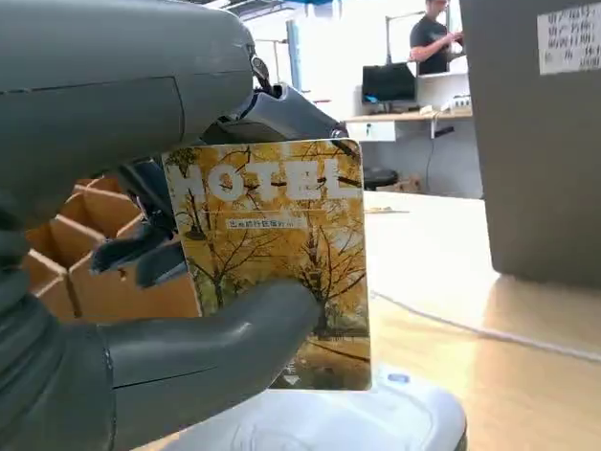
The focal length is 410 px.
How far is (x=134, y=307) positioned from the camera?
7.96 inches

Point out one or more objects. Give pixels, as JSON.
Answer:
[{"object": "card", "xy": [272, 259]}]

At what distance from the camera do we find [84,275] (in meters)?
0.177

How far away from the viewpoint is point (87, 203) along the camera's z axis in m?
0.275

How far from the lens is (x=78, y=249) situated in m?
0.239
